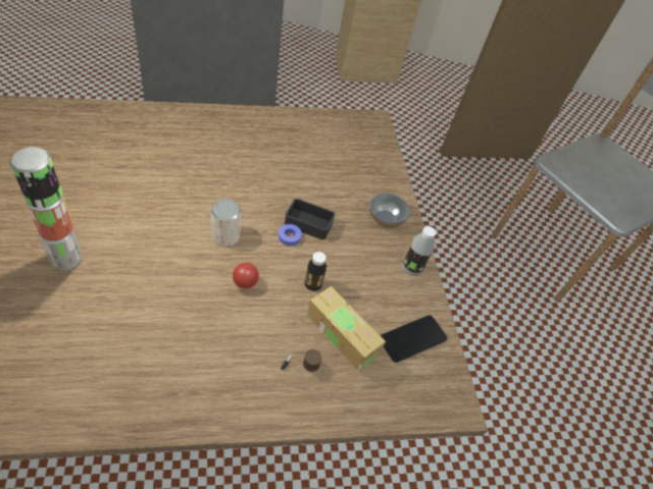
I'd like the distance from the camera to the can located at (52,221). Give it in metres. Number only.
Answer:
1.11
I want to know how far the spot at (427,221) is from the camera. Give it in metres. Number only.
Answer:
2.42
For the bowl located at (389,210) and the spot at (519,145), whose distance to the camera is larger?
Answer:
spot at (519,145)
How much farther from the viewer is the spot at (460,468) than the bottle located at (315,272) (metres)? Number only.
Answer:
0.47
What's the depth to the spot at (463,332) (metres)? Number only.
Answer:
2.07
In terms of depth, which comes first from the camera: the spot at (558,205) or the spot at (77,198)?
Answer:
spot at (77,198)
